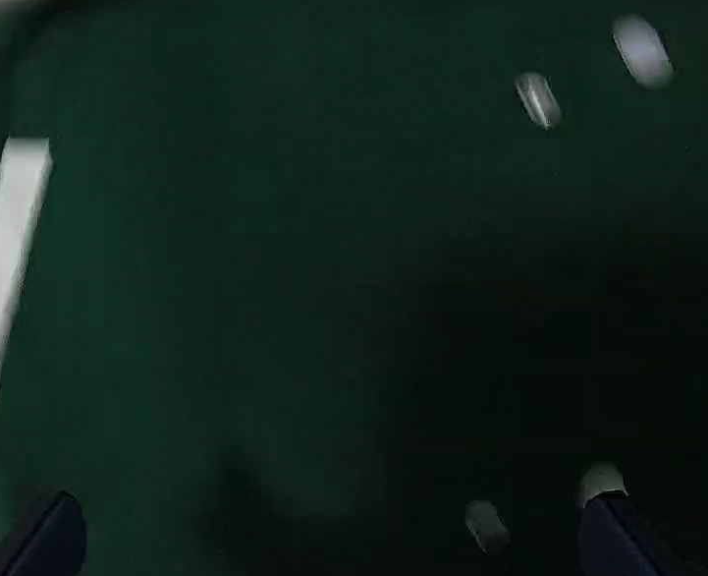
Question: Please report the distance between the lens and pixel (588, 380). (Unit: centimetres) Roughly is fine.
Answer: 14 cm

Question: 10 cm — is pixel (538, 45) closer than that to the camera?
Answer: no

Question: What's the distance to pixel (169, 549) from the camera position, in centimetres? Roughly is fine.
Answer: 15 cm

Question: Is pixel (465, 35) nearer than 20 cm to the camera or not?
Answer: yes

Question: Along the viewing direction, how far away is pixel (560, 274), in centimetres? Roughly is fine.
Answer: 15 cm

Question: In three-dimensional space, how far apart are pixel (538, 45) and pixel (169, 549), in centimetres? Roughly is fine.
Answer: 18 cm

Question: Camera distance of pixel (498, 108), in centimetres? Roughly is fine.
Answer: 16 cm

